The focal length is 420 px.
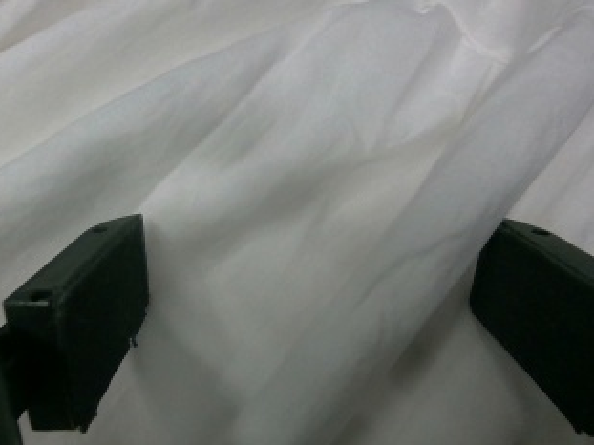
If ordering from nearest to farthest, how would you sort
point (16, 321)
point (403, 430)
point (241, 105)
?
1. point (16, 321)
2. point (403, 430)
3. point (241, 105)

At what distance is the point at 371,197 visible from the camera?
114 millimetres

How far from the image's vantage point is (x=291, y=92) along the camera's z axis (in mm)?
133

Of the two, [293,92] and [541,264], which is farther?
[293,92]

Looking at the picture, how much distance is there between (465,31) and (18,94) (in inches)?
6.42

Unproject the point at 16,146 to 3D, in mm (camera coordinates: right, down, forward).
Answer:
(-95, -26, 134)

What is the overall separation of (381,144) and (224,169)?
4.7 centimetres

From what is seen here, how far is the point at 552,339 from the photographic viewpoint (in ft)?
0.261

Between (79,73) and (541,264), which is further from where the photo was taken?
(79,73)

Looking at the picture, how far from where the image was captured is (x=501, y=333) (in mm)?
92

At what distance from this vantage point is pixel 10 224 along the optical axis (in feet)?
0.337

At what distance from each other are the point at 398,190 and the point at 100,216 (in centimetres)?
8.4

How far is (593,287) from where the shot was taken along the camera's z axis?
2.83 inches

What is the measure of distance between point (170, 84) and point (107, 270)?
0.222 feet

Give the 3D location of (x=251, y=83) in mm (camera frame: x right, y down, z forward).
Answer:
(-15, -45, 133)

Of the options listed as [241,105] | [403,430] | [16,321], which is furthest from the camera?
[241,105]

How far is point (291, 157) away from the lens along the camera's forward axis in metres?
0.119

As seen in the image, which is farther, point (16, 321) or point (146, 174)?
point (146, 174)

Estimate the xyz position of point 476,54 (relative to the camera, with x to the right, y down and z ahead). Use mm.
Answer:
(64, -60, 151)

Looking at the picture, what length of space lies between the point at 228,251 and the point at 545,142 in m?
0.091

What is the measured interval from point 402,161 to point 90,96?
0.357 ft

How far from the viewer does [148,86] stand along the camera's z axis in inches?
4.82

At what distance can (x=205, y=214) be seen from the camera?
0.109 meters
